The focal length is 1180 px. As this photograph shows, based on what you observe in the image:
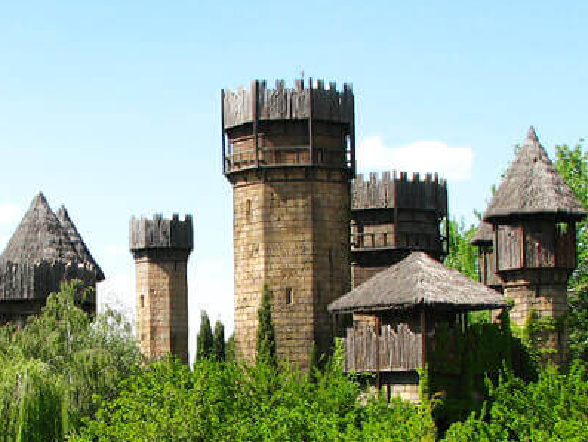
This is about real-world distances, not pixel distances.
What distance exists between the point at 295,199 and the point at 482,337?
9529 mm

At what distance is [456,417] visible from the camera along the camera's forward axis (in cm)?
3527

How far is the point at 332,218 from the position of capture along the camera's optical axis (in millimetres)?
43045

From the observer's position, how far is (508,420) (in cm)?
2753

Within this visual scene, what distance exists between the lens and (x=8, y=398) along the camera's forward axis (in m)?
27.2

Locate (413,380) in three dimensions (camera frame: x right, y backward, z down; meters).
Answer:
(3.55, -35.29, 4.74)

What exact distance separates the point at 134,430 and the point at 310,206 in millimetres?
18463

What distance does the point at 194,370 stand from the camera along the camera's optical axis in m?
31.5

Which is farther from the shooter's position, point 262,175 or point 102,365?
point 262,175

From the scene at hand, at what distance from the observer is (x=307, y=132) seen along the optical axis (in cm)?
4301

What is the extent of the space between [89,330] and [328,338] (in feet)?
36.0

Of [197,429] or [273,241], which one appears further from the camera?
[273,241]

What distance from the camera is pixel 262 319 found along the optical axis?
4184 cm

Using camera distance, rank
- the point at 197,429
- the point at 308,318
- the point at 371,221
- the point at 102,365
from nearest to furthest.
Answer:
the point at 197,429 → the point at 102,365 → the point at 308,318 → the point at 371,221

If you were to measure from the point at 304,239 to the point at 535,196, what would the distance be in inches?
327

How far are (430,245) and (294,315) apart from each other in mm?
9837

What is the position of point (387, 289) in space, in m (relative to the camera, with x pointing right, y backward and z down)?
(2.80, -36.09, 2.10)

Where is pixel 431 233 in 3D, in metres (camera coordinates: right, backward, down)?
(5.68, -50.00, 0.56)

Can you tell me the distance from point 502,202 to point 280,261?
8365 millimetres

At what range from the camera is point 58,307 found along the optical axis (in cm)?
3526

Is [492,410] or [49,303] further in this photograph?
[49,303]

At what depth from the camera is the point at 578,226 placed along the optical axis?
64863 mm

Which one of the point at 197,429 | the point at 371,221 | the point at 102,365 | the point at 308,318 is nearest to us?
the point at 197,429
